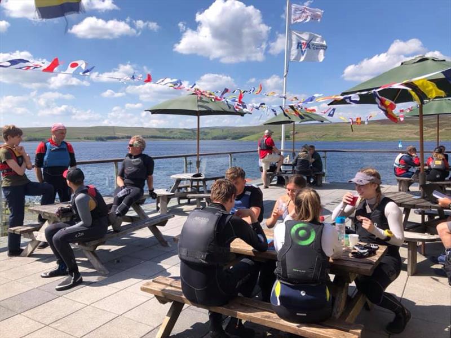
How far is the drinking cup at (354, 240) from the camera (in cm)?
268.0
